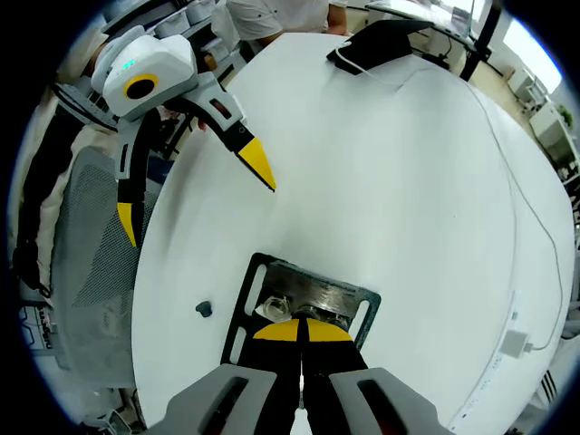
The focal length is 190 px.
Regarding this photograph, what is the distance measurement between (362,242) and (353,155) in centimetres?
10.0

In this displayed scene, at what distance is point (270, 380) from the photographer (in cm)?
5.1

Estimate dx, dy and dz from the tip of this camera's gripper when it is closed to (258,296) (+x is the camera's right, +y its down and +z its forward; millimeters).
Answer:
(-46, 6, 57)

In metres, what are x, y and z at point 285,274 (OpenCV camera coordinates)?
(-0.012, 0.035, 0.147)

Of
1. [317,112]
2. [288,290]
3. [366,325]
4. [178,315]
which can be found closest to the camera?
[288,290]

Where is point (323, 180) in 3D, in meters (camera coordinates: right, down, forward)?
(0.024, -0.053, 0.203)

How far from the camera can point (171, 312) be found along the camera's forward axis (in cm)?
19.4

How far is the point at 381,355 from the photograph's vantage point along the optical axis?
0.163 m

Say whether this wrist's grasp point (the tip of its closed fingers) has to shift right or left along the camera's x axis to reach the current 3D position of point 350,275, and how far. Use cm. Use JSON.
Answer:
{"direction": "right", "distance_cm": 4.5}

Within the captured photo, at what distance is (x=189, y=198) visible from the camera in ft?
0.716

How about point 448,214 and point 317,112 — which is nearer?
point 448,214

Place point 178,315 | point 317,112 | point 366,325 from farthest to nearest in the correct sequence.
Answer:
1. point 317,112
2. point 178,315
3. point 366,325

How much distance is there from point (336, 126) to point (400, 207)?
0.126 meters

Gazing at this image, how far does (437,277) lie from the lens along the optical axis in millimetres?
171

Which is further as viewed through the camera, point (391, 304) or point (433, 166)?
point (433, 166)

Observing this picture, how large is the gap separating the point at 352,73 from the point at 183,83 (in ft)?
0.880

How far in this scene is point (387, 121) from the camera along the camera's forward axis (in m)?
0.210

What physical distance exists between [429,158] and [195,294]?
1.102ft

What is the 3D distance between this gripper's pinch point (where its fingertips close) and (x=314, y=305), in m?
0.015

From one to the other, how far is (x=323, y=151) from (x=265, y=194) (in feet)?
0.273

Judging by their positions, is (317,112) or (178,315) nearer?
(178,315)

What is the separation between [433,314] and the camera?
16.3 centimetres

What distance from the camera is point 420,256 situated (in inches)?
6.98

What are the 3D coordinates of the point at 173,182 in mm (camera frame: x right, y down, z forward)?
(-182, -68, 227)

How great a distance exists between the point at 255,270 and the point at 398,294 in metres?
0.150

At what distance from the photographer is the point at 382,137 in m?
0.206

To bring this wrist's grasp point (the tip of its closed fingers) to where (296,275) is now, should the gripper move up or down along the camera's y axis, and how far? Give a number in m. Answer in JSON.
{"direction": "up", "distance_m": 0.027}
